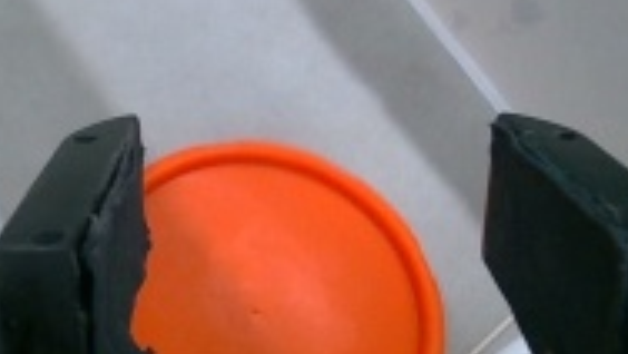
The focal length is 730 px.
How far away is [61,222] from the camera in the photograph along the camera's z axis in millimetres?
75

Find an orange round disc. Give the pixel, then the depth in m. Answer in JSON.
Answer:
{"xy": [295, 308], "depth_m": 0.264}

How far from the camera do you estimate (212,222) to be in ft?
0.875

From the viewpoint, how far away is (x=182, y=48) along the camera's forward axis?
34.7 centimetres

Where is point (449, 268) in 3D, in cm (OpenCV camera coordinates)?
(6.2, 4.2, 35.1)

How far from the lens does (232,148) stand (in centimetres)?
27.7

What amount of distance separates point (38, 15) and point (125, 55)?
0.149 ft

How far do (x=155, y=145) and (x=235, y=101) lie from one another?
4.6cm

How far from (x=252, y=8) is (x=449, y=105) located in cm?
11.4

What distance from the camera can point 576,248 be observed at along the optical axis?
8.4cm

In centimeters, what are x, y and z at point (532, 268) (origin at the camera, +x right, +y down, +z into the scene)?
(2.7, 1.1, 9.5)

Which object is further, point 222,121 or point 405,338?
point 222,121

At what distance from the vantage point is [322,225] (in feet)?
0.918

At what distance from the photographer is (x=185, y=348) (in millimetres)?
247

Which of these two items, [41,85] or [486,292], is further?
[486,292]

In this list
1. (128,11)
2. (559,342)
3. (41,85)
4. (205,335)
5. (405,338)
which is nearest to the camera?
(559,342)

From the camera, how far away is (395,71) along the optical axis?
15.02 inches
